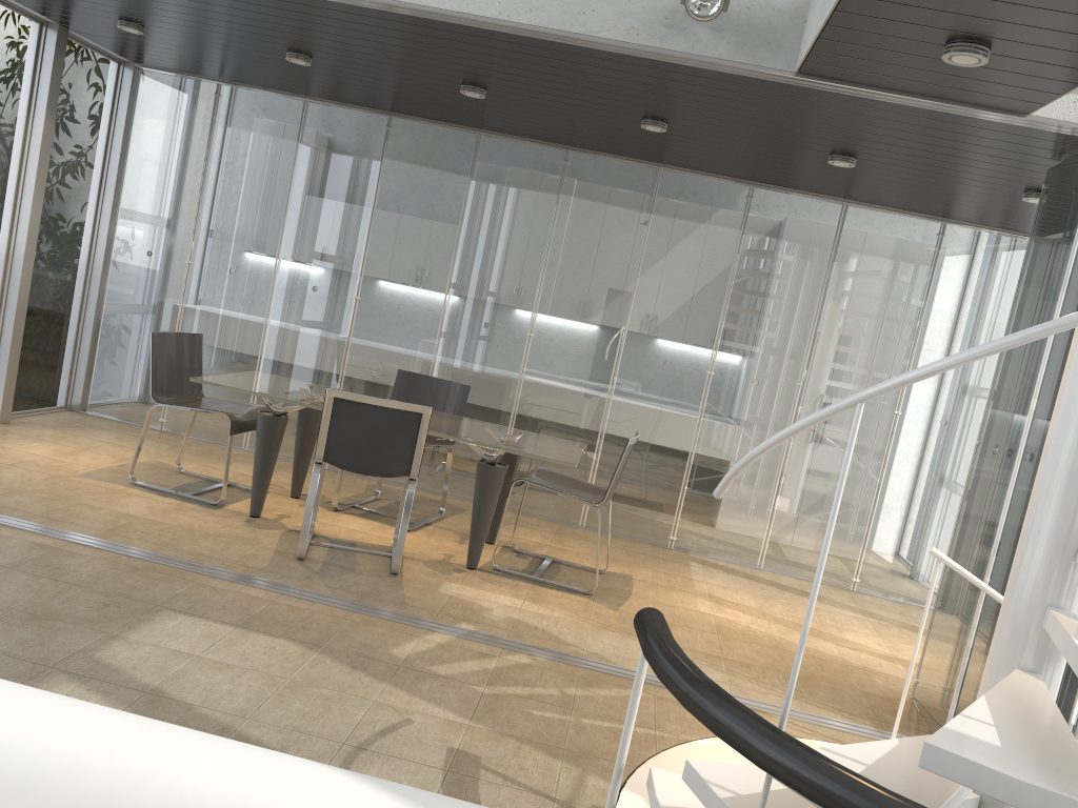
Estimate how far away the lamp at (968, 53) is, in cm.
320.6
